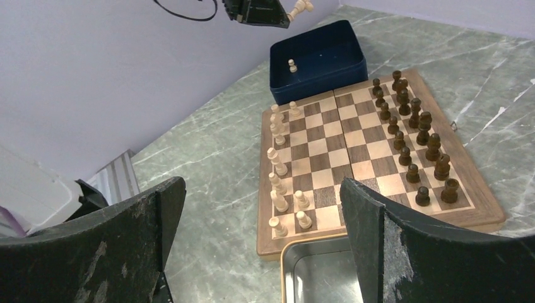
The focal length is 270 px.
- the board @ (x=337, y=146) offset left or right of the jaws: right: 10.5 cm
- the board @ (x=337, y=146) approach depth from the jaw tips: 19.6 cm
